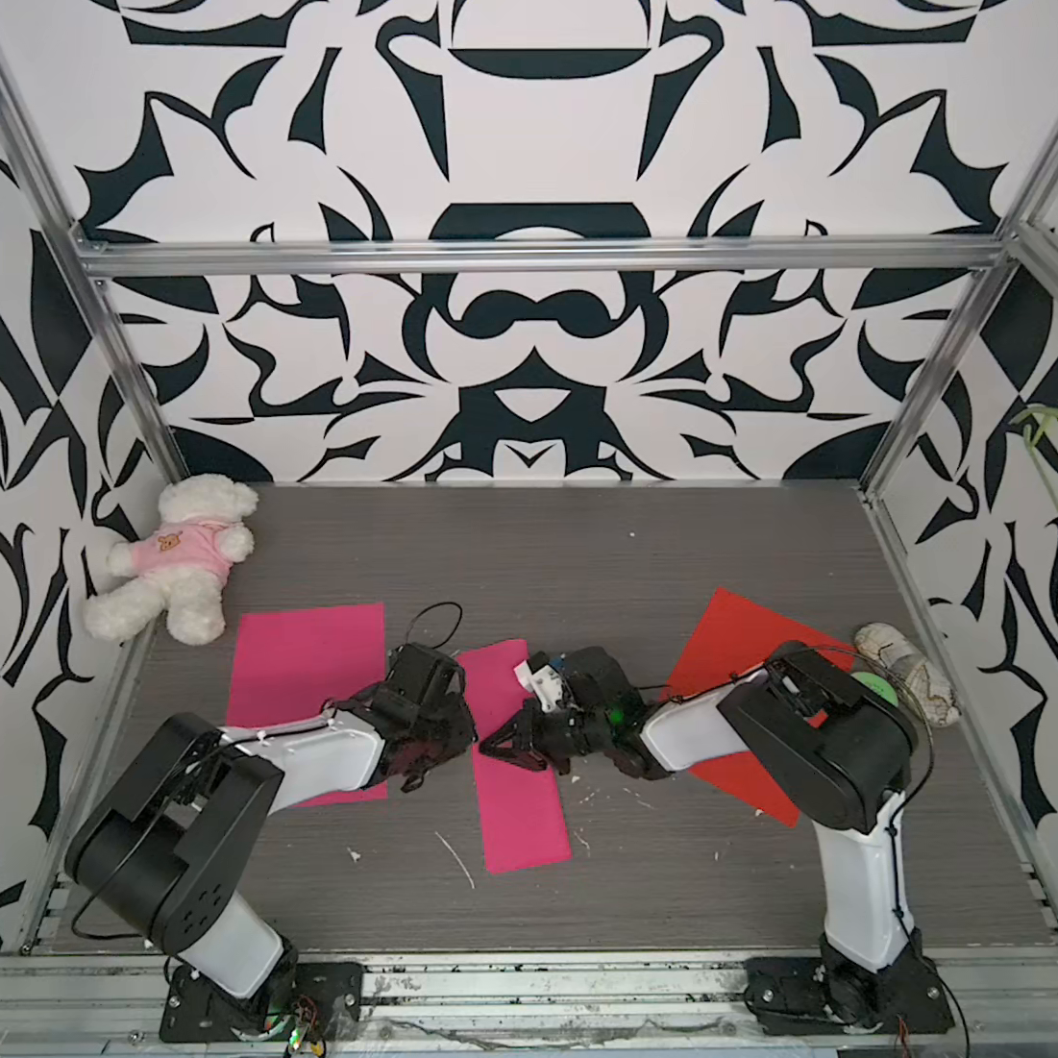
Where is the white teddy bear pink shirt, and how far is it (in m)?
(180, 573), 1.015 m
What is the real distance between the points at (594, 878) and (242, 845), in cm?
48.8
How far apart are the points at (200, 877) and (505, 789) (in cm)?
49.5
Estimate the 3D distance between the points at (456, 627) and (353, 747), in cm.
22.0
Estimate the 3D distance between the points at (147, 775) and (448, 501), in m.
0.825
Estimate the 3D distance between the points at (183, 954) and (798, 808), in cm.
45.4
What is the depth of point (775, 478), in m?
1.280
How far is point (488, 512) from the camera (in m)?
1.261
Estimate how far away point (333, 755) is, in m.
0.597
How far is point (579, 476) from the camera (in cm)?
126.3
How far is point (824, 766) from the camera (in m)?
0.530
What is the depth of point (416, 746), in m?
0.731
